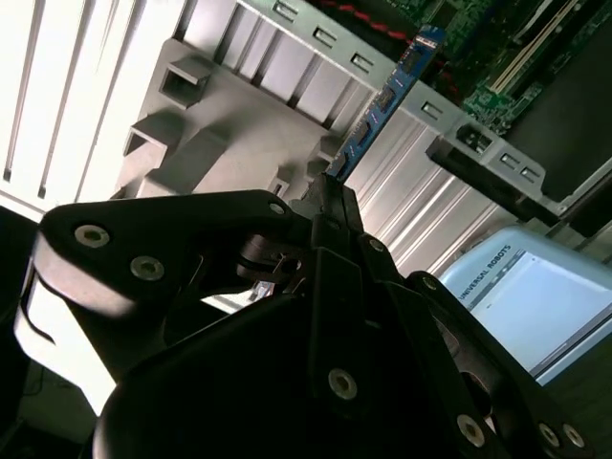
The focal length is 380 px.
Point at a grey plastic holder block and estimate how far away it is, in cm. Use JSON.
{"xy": [185, 78], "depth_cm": 34.4}
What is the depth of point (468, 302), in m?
0.423
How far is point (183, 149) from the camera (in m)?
0.324
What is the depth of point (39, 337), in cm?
8.4
